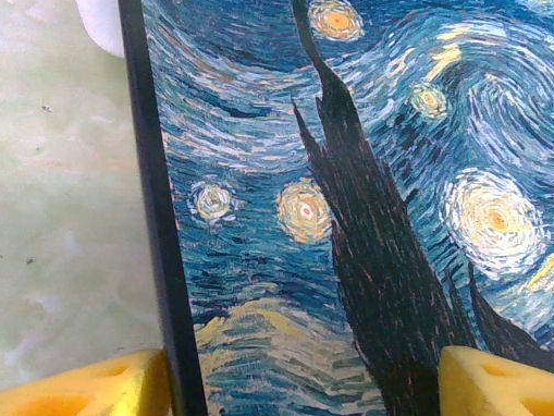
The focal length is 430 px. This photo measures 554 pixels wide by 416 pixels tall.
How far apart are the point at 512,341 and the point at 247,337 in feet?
0.21

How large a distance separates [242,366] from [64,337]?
0.326 ft

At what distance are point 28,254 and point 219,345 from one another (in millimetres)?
113

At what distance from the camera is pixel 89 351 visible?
6.06 inches

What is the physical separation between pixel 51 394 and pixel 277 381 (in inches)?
1.54

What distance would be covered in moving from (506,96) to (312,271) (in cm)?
8.8

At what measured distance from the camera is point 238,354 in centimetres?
8.4

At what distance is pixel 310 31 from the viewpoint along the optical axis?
0.12m

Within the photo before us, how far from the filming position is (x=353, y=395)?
0.281 feet

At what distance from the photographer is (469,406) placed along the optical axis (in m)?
0.07

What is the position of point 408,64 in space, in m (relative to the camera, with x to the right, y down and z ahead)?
(0.039, -0.042, 0.125)

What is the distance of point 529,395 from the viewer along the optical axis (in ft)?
0.22

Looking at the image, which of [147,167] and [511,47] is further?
[511,47]

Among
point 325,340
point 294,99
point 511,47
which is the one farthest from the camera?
point 511,47

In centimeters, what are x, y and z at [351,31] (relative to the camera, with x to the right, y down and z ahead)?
(2.2, -5.2, 12.4)

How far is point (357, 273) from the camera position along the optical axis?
0.10 meters

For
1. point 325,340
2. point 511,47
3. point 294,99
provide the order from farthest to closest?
point 511,47 > point 294,99 > point 325,340

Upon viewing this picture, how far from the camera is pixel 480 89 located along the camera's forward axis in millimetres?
127

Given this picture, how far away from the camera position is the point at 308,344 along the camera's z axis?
8.8cm

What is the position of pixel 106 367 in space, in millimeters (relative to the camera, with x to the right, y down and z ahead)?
(-32, 30, 81)

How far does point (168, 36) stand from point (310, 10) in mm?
42

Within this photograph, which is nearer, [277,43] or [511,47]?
[277,43]
